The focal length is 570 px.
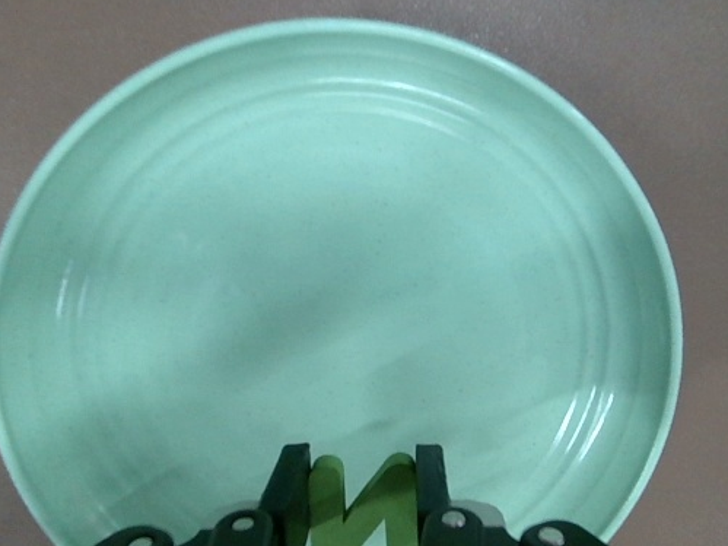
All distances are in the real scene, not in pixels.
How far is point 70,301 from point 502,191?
133 mm

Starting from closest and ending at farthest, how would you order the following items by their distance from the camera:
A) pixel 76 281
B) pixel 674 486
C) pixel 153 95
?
pixel 153 95 → pixel 76 281 → pixel 674 486

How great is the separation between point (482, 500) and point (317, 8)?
0.548 ft

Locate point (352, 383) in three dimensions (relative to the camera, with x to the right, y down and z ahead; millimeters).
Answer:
(-4, 36, 186)

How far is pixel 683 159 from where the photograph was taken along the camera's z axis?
0.17 metres

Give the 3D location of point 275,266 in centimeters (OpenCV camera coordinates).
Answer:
(-2.7, -0.2, 17.7)

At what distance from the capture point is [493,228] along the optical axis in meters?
0.17

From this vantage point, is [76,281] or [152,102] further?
[76,281]

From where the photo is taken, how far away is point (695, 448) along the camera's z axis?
0.20m

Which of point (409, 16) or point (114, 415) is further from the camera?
point (114, 415)

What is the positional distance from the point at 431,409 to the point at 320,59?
0.11 metres

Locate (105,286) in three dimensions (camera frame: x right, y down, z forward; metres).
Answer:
(-0.078, 0.004, 0.175)

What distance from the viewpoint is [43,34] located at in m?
0.17

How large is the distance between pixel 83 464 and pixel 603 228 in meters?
0.17

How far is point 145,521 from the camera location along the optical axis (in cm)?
18.7

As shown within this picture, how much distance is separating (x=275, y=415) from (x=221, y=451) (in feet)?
0.07

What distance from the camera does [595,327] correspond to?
0.17 meters

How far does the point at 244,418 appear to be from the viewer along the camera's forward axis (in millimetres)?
188

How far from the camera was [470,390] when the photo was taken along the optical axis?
18.6 centimetres

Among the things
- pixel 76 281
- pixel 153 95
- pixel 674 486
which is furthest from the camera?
pixel 674 486

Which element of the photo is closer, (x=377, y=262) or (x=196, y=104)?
(x=196, y=104)

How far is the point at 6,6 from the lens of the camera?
0.16m

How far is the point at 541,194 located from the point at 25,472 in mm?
171
